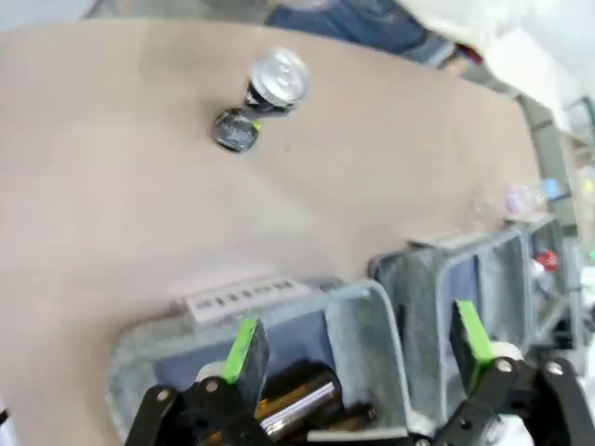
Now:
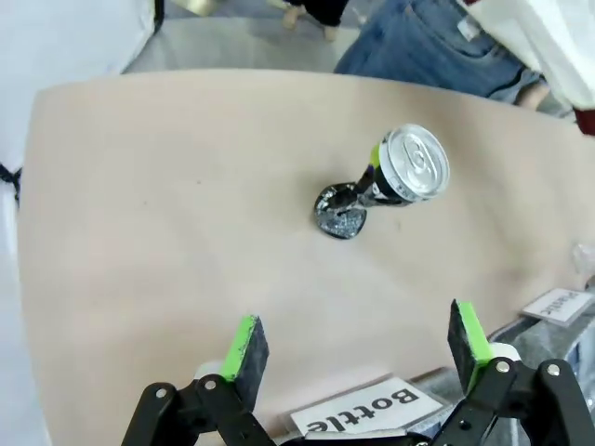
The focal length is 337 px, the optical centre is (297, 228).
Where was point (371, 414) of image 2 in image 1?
[251, 295]
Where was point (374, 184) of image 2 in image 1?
[248, 93]
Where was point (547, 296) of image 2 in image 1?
[439, 231]
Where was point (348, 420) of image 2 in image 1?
[230, 299]
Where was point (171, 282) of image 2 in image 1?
[93, 179]
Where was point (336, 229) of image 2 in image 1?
[228, 142]
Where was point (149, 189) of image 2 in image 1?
[83, 106]
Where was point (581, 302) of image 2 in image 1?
[473, 237]
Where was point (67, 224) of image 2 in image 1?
[16, 134]
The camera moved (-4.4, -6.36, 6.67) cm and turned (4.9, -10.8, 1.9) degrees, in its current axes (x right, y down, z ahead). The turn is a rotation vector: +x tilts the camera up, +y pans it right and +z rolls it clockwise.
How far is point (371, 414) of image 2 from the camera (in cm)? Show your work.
Match in image 1: (251, 295)
Lens distortion: too large to triangulate
Depth ≈ 24.9 cm
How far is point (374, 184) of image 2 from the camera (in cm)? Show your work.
Match in image 1: (248, 93)
Lens distortion: too large to triangulate
Depth ≈ 22.9 cm
